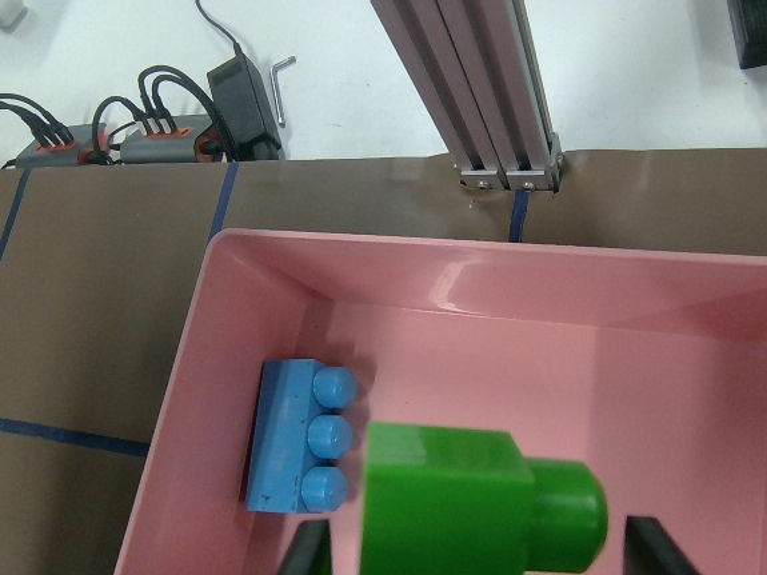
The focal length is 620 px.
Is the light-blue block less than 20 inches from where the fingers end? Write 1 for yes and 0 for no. 1
